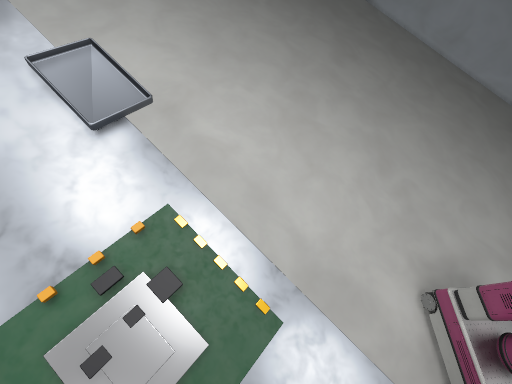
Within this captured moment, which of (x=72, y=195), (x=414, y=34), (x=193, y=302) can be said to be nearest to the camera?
(x=193, y=302)

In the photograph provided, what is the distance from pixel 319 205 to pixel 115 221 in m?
1.480

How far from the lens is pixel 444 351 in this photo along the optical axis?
1542 mm

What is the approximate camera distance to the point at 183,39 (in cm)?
235.6

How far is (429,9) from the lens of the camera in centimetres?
334.5

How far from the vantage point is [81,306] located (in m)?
0.556

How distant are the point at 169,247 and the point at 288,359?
0.405 m

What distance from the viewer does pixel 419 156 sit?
243.0 cm

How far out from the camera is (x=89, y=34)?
209.6cm

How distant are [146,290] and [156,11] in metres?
2.785

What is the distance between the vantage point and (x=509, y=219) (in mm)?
2338

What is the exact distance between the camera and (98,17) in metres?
2.212

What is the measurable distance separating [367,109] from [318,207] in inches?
52.76

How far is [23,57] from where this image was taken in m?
0.830

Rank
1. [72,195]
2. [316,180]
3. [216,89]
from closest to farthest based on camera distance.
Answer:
[72,195]
[316,180]
[216,89]

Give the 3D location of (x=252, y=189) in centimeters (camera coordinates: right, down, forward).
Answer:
(-2.5, -1.8, 180.9)

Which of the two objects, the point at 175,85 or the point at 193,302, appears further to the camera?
the point at 175,85

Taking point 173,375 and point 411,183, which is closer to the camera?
point 173,375

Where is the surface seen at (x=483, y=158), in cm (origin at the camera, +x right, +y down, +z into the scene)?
(238.6, -35.1, 267.2)

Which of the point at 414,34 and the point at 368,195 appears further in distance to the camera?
the point at 414,34

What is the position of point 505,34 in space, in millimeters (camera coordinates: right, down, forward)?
(2972, -1876, 3035)

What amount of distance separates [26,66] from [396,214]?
229.4 cm

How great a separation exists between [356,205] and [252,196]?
0.829 m
